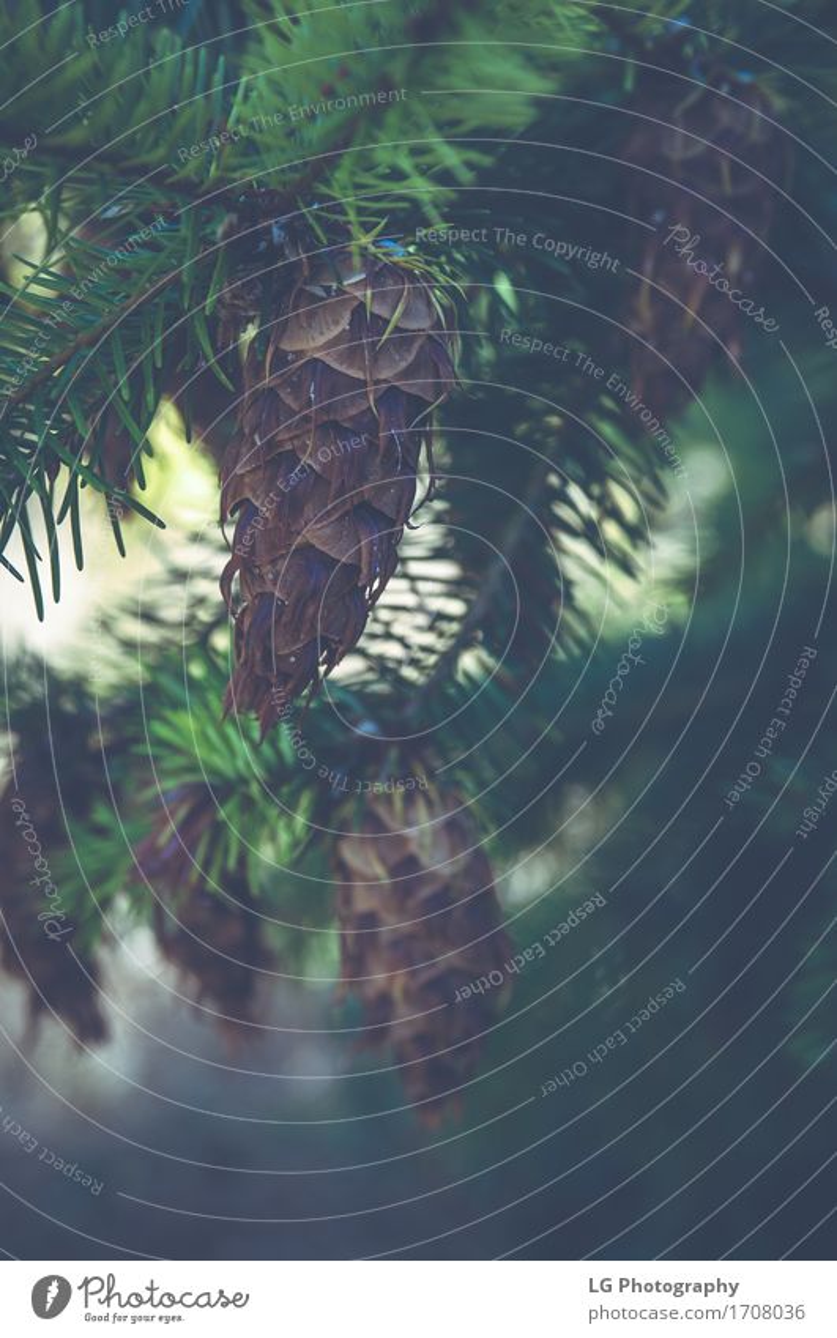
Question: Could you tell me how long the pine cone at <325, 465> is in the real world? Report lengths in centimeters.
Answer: About 7.3 cm

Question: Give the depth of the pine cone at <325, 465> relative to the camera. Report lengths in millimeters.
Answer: About 284 mm

